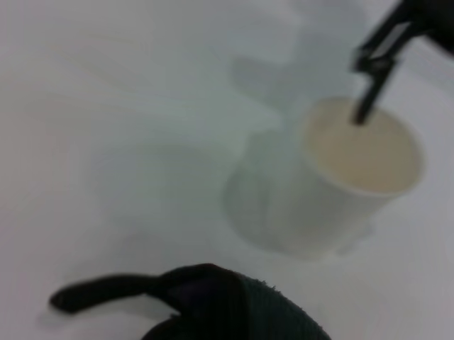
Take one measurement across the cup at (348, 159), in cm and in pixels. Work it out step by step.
Real size ≈ 10.0 cm
Edges: (268, 232), (395, 118)
Size in the image = √((395 - 268)² + (232 - 118)²) = 171 px
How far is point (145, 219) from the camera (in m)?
0.256
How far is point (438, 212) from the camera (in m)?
0.318
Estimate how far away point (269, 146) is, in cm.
32.0
